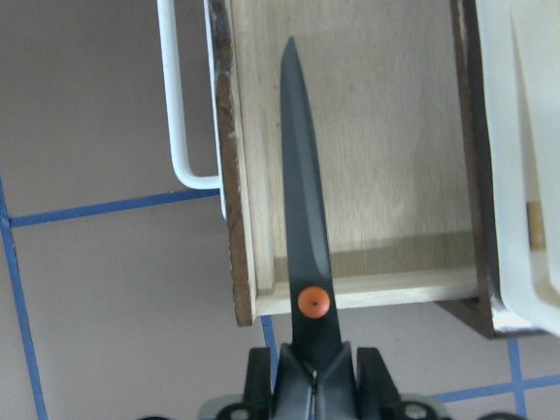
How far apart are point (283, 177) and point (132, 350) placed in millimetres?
359

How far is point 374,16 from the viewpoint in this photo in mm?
304

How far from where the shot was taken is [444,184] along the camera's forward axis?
305 mm

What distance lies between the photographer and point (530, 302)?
0.220 meters

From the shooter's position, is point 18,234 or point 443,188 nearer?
point 443,188

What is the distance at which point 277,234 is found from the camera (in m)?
0.271

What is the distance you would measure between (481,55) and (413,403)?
0.607 ft

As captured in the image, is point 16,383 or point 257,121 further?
point 16,383

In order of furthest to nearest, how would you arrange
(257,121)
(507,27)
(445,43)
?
1. (445,43)
2. (257,121)
3. (507,27)

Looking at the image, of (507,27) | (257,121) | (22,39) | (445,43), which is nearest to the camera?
(507,27)

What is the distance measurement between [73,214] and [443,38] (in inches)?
14.36

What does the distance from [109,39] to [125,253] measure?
0.210m

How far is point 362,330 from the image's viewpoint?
1.472 feet

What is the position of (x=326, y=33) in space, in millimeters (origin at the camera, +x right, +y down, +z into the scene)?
(31, -118, 299)

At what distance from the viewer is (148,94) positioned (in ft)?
1.441

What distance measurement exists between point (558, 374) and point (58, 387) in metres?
0.505

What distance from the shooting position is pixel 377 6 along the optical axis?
0.994 feet

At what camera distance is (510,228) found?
0.742 feet

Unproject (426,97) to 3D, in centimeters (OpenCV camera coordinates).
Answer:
(9.9, -7.6, 30.5)

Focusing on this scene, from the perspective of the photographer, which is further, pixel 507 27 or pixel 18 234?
pixel 18 234

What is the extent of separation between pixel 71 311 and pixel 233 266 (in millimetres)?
293

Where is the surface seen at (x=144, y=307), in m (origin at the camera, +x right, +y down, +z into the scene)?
(-0.135, 0.098, 0.447)

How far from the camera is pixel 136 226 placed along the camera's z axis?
444 mm
